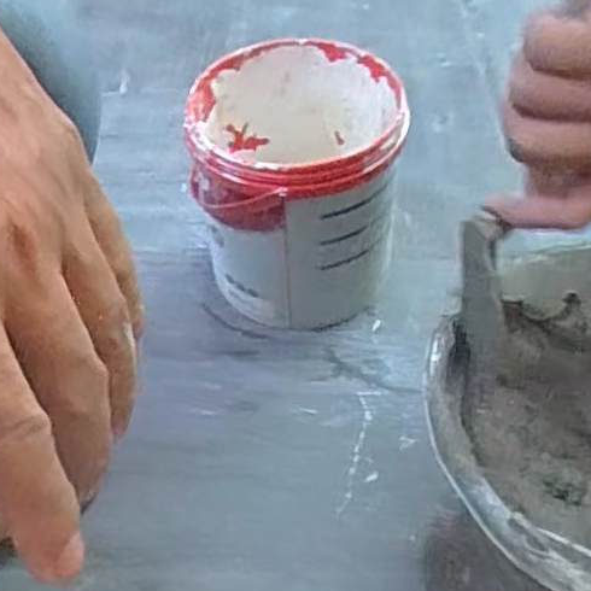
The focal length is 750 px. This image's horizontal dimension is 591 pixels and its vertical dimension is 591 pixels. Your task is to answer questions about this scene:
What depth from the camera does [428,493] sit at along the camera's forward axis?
58.7 centimetres

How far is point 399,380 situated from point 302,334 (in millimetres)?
97

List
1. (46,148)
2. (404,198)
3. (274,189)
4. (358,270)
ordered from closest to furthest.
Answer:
(46,148)
(274,189)
(358,270)
(404,198)

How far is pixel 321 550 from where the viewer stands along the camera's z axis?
556 mm

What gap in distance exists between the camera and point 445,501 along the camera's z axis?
0.58m

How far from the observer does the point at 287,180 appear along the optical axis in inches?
21.44

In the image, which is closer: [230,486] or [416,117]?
[230,486]

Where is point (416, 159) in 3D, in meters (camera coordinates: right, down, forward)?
(0.137, -0.154, 0.853)

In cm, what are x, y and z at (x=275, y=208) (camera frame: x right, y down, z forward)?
(-1.5, -6.6, 56.3)

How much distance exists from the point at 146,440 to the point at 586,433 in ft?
1.11

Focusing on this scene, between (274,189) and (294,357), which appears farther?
(294,357)

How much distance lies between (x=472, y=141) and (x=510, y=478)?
502 millimetres

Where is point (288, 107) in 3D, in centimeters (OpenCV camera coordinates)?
(-0.6, -17.6, 70.1)

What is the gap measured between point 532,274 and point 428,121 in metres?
0.41

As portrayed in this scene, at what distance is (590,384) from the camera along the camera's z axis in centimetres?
50.1

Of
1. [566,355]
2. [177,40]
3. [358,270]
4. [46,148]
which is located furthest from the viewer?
[177,40]

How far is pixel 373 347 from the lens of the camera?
2.212ft

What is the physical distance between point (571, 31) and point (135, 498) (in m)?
0.46

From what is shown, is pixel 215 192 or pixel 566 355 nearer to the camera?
pixel 566 355

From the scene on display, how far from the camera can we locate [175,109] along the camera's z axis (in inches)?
36.43

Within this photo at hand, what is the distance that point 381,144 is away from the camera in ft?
1.81

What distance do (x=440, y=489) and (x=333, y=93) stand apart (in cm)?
35.5

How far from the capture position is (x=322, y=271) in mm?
634
